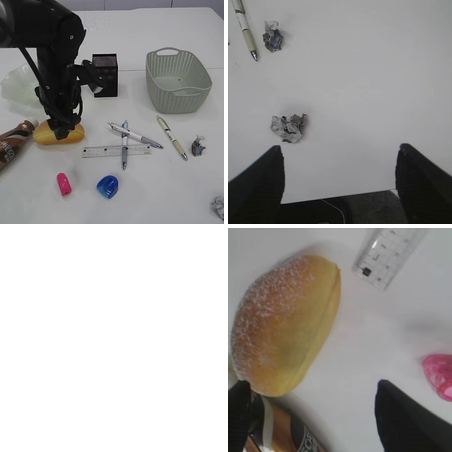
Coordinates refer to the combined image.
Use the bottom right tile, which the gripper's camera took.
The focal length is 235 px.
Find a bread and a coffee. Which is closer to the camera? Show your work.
Bread: pixel (284, 324), depth ≈ 13.8 cm
Coffee: pixel (284, 434), depth ≈ 21.1 cm
Comparison: 13.8 < 21.1
Closer to the camera: bread
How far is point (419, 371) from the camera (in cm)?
20.1
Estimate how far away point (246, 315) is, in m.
0.141
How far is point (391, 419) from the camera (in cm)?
9.8
